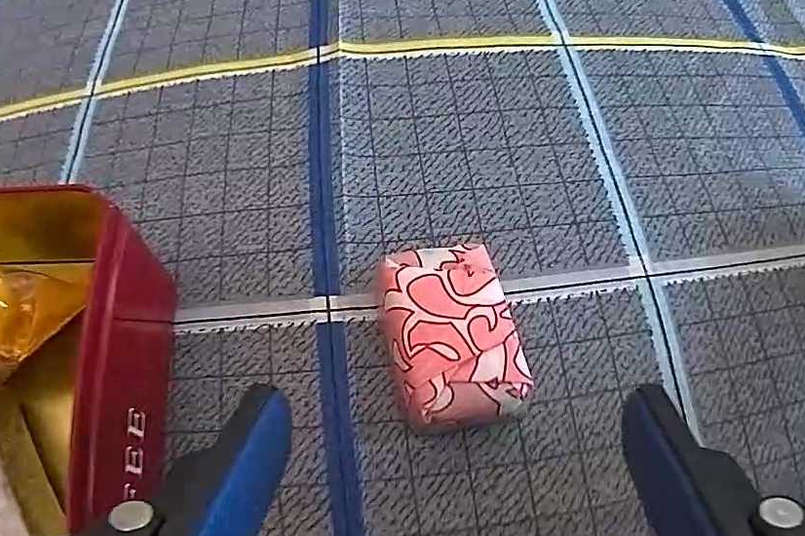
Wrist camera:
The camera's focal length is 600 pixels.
Based on the image, is the pink packet near <454, 347> less than 50 millimeters across?
A) No
B) Yes

B)

Compared with the pink packet near <454, 347>, which side is the tin near <113, 318> on in the image, left or right?
A) left
B) right

A)

